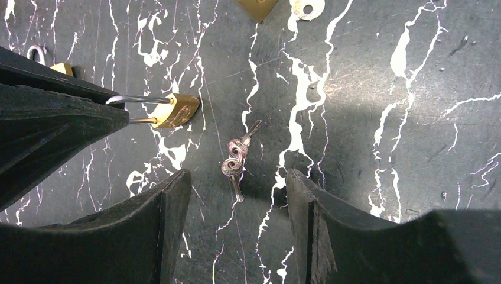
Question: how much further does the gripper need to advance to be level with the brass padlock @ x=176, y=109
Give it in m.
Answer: 0.051 meters

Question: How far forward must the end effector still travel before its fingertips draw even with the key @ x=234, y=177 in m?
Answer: 0.024 meters

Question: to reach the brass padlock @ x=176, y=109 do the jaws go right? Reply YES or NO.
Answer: NO

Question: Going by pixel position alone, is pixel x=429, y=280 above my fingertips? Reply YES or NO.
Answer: NO

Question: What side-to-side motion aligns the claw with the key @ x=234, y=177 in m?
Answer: 0.005 meters to the left

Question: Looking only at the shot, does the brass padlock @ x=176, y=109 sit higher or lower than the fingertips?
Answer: higher

